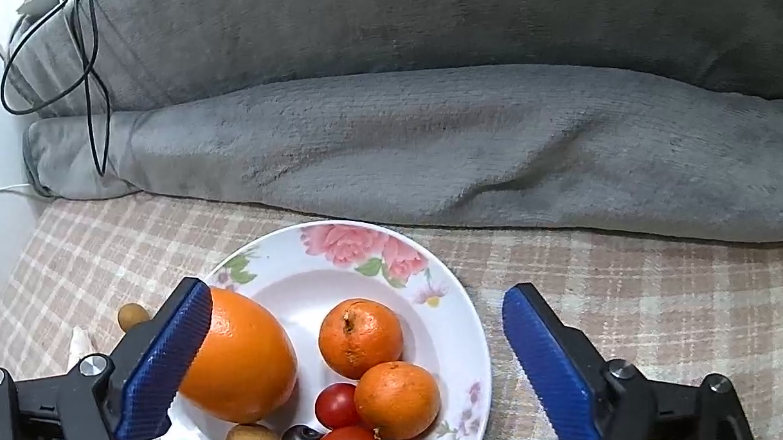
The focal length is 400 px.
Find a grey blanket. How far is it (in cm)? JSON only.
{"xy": [474, 146], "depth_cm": 20.6}
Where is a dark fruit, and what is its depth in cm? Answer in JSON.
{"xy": [299, 439], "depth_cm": 15.7}
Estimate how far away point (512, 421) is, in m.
0.152
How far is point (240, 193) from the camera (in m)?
0.289
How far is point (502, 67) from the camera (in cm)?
19.4
